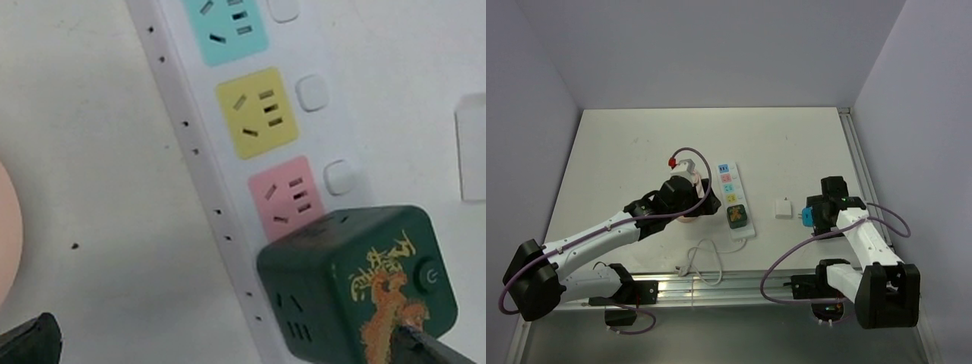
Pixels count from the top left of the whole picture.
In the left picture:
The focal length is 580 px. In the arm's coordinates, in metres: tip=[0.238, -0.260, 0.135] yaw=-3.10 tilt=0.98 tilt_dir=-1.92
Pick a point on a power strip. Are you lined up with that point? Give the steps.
Power strip: pixel (245, 66)
Going straight down, the gripper lands at: (98, 302)
Error right in the image ≈ 0.054 m
Error up in the image ≈ 0.105 m
Image right, in the arm's axes = (cos(yaw), sin(yaw)) = (cos(-3.10), sin(-3.10)) = (-0.999, -0.042)
Image up, in the arm's axes = (-sin(yaw), cos(yaw)) = (0.042, -0.999)
Move = error right * image right + error up * image up = 0.054 * (-0.999, -0.042) + 0.105 * (0.042, -0.999) = (-0.050, -0.107) m
Goal = tip + move = (0.238, -0.260) + (-0.050, -0.107) = (0.188, -0.367) m
Length of the move = sqrt((-0.050)^2 + (-0.107)^2) = 0.118 m
Lined up (within 0.02 m)? 0.118 >= 0.02, so no
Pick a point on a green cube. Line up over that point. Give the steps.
Green cube: pixel (358, 289)
Going straight down, the gripper lands at: (98, 302)
Error right in the image ≈ 0.073 m
Error up in the image ≈ 0.009 m
Image right, in the arm's axes = (cos(yaw), sin(yaw)) = (cos(-3.10), sin(-3.10)) = (-0.999, -0.042)
Image up, in the arm's axes = (-sin(yaw), cos(yaw)) = (0.042, -0.999)
Move = error right * image right + error up * image up = 0.073 * (-0.999, -0.042) + 0.009 * (0.042, -0.999) = (-0.073, -0.012) m
Goal = tip + move = (0.238, -0.260) + (-0.073, -0.012) = (0.165, -0.272) m
Length of the move = sqrt((-0.073)^2 + (-0.012)^2) = 0.074 m
Already lined up (within 0.02 m)? 0.074 >= 0.02, so no
